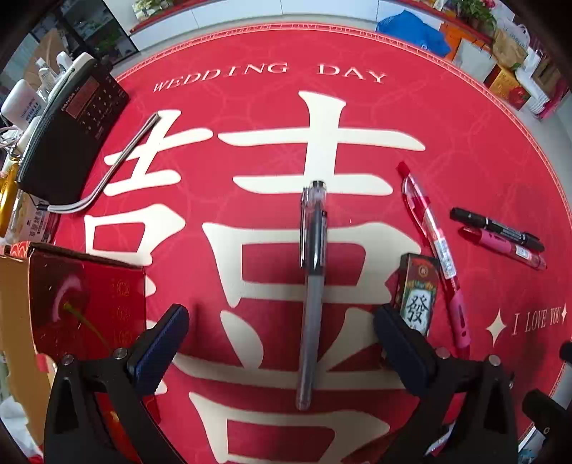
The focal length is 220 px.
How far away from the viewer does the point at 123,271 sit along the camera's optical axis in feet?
0.356

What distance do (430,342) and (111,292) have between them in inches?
7.71

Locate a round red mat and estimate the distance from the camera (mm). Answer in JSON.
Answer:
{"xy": [250, 118], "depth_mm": 150}

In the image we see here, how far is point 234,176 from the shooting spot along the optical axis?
141 mm

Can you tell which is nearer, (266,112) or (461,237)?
(461,237)

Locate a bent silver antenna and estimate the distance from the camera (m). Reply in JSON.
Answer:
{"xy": [121, 157], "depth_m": 0.157}

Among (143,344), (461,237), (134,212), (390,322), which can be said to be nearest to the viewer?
(143,344)

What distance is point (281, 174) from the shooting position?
0.450 feet

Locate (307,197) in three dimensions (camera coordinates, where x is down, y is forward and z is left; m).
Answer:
(-0.026, 0.126, -0.015)

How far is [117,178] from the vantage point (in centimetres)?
15.7

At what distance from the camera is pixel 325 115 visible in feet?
0.473

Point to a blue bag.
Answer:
(414, 30)

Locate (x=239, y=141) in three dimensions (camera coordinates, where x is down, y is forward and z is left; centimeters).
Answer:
(-7.3, 14.6, 3.0)

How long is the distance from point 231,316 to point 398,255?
0.349 ft

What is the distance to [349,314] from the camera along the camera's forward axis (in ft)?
0.380

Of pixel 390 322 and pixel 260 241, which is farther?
pixel 260 241

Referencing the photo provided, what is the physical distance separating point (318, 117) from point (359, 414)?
20.8cm

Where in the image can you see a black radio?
(68, 131)

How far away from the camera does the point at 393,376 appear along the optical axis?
10.4 centimetres

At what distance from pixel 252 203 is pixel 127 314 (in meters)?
0.109

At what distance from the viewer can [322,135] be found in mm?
140
